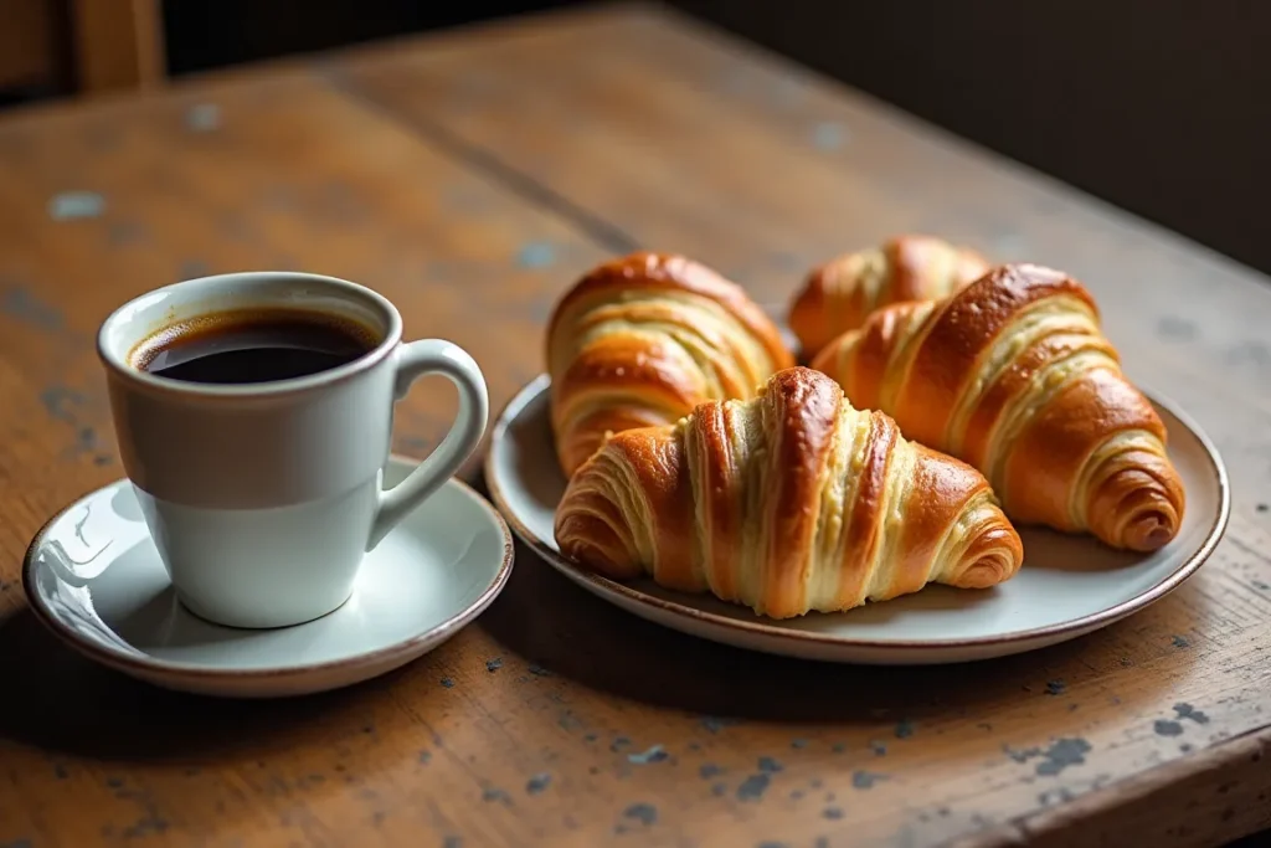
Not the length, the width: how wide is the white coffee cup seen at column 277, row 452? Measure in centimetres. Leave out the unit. 9.4
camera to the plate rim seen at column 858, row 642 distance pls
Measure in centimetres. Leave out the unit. 62.0
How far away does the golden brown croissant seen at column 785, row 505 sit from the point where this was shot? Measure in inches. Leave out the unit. 24.5
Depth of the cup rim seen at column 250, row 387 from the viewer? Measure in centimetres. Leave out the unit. 59.2
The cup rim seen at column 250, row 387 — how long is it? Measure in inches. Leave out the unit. 3.1
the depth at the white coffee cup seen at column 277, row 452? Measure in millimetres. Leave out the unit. 602
